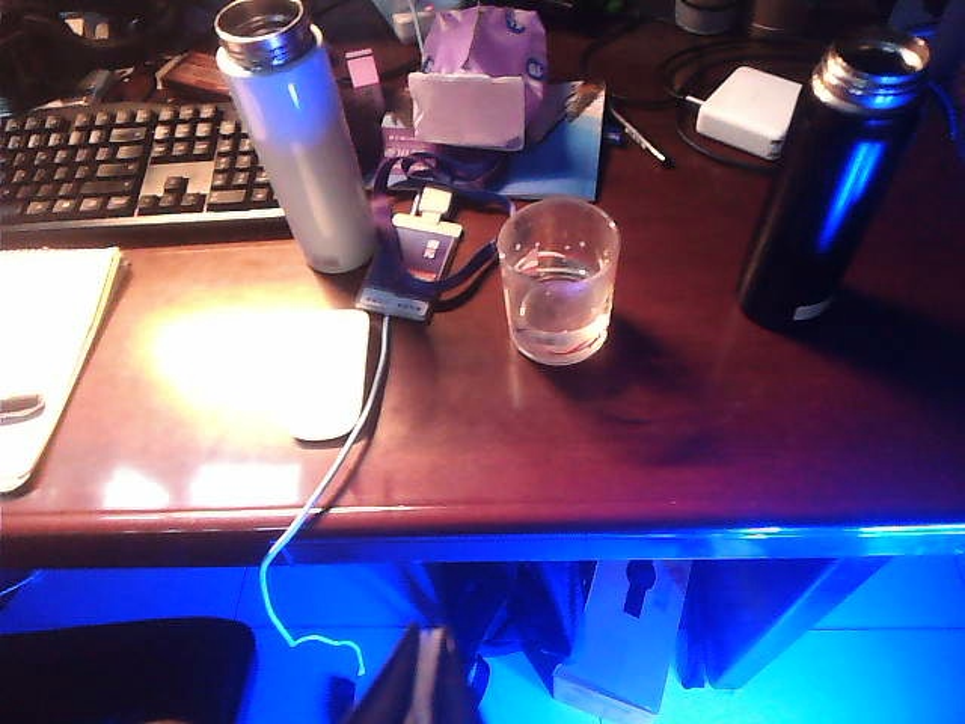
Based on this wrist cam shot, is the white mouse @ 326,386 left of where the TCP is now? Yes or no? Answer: yes
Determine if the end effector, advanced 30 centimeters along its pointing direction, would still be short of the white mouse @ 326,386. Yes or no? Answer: yes
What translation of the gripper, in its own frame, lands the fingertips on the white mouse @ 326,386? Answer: 11.5 centimeters left; 17.2 centimeters down; 35.3 centimeters forward
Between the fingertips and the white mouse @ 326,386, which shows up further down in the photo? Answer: the fingertips
